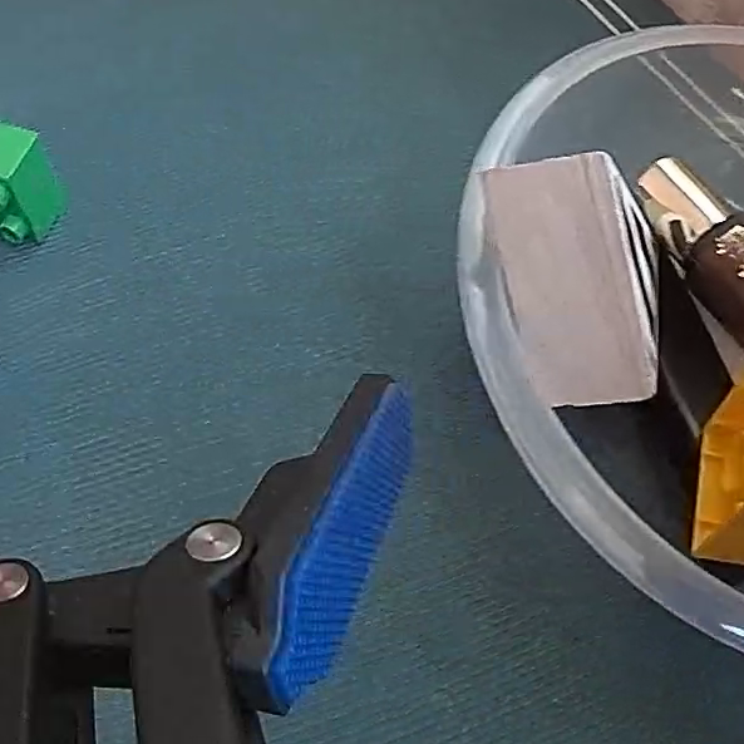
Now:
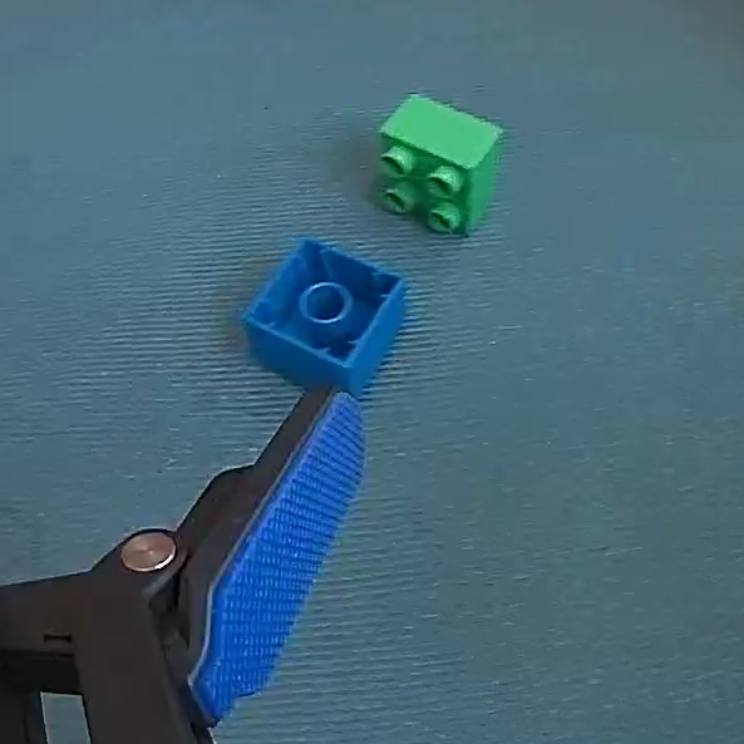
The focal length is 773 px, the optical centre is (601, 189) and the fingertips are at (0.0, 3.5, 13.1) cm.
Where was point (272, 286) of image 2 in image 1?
out of view
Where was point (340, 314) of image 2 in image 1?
out of view
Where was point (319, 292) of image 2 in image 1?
out of view
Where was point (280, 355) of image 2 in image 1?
out of view
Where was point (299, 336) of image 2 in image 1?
out of view
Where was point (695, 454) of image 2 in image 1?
[234, 436]
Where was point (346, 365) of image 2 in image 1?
out of view
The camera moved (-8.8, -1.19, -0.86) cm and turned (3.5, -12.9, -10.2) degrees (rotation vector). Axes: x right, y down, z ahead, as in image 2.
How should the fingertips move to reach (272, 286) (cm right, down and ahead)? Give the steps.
Same point in image 1: out of view, so can't triangulate
Depth ≈ 18.4 cm
Right of the camera ≈ -8.4 cm
Down from the camera ≈ 2.5 cm
From the fingertips = (right, down, depth) − fingertips = (-8.4, 2.5, 18.4) − (0.0, 3.5, 13.1) = (-8.4, -1.0, 5.3) cm
Is that point where the fingertips would close? no
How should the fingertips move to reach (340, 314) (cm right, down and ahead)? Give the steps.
Same point in image 1: out of view, so can't triangulate
Depth ≈ 19.3 cm
Right of the camera ≈ -6.9 cm
Down from the camera ≈ 3.3 cm
From the fingertips = (right, down, depth) − fingertips = (-6.9, 3.3, 19.3) − (0.0, 3.5, 13.1) = (-6.9, -0.2, 6.2) cm
Is that point where the fingertips would close? no
